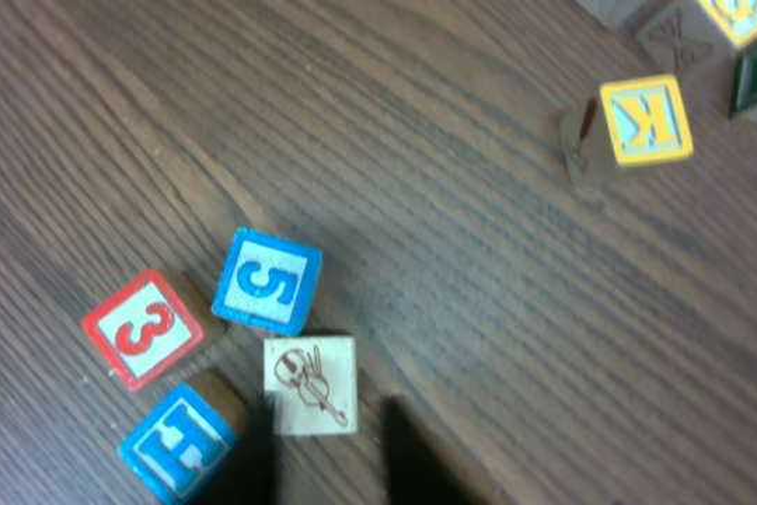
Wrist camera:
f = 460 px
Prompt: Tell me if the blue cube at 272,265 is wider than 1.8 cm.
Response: Yes

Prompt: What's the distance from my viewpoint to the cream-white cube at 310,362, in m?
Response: 0.145 m

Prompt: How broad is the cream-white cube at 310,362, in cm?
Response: 2.9 cm

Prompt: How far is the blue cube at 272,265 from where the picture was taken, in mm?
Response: 149 mm

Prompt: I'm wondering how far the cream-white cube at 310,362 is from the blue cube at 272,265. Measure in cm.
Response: 3.3 cm

